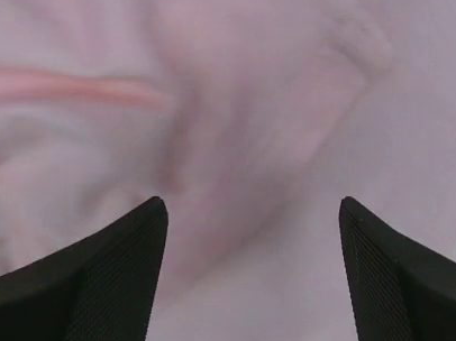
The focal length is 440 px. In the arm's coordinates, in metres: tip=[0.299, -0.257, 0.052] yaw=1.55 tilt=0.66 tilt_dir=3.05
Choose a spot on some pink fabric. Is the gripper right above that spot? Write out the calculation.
Pink fabric: at (122, 40)
Spot straight below the gripper: (250, 169)
Gap right in the image ≈ -0.048 m
Gap up in the image ≈ 0.054 m
Image right, in the arm's axes = (cos(yaw), sin(yaw)) = (cos(1.55), sin(1.55)) = (0.021, 1.000)
Image up, in the arm's axes = (-sin(yaw), cos(yaw)) = (-1.000, 0.021)
Move = gap right × image right + gap up × image up = -0.048 × (0.021, 1.000) + 0.054 × (-1.000, 0.021) = (-0.055, -0.047) m
New position = tip + move = (0.299, -0.257) + (-0.055, -0.047) = (0.244, -0.304) m
Distance to move = √((-0.055)² + (-0.047)²) = 0.072 m
Lined up (within 0.02 m)? 0.072 ≥ 0.02, so no
